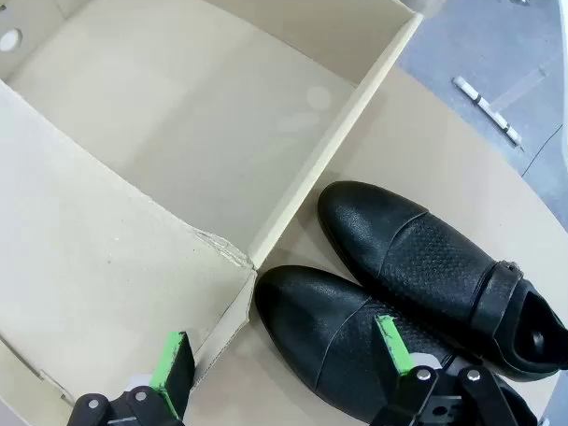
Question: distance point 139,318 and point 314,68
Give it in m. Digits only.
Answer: 0.270

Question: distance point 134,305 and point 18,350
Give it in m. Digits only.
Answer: 0.175

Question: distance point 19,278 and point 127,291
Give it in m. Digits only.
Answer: 0.102

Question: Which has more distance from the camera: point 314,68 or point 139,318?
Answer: point 314,68

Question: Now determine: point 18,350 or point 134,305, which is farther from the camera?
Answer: point 18,350

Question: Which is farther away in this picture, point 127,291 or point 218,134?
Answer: point 218,134

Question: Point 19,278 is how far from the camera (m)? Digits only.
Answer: 0.174

